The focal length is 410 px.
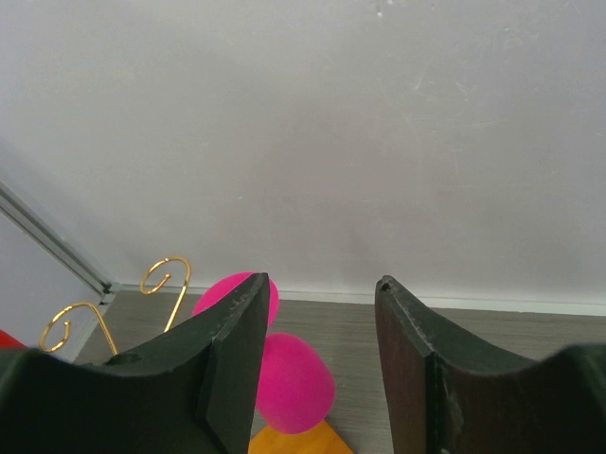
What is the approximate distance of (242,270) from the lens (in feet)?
2.568

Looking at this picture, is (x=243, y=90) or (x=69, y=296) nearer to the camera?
(x=243, y=90)

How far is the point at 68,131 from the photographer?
620mm

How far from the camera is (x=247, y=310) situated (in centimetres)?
10.9

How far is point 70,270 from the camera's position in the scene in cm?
91.7

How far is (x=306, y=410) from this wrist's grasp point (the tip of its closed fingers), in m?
0.285

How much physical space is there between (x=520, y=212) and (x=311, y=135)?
0.279 metres

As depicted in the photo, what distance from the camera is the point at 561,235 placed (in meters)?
0.505

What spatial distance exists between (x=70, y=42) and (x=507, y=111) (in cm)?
50.4

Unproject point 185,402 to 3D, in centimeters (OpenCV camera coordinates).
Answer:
(-1.8, 2.7, 6.4)

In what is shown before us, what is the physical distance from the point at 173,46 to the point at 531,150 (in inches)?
16.22

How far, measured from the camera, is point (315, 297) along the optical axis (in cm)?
74.6

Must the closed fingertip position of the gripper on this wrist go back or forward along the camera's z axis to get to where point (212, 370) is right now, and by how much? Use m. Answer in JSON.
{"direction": "back", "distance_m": 0.071}

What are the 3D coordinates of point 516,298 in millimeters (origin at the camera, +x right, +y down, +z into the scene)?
(332, 111, 613)

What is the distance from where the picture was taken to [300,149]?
0.525m

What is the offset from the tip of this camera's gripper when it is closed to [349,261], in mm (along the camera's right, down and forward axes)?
(72, 37, 524)

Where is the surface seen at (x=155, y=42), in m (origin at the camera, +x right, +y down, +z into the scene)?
(-0.163, -0.206, 0.467)

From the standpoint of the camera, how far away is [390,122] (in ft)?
1.499

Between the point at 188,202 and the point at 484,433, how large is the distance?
0.654 metres

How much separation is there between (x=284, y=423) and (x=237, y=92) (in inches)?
14.38

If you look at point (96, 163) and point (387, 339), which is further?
point (96, 163)

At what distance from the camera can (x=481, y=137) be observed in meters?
0.438

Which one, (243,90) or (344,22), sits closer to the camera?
(344,22)

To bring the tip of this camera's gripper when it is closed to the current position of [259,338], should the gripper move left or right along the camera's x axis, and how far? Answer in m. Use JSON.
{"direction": "left", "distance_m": 0.019}

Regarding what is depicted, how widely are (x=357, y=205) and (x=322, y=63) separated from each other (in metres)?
0.207

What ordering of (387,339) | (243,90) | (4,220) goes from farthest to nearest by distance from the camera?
(4,220) → (243,90) → (387,339)

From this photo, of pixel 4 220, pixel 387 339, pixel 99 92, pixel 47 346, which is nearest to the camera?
pixel 387 339
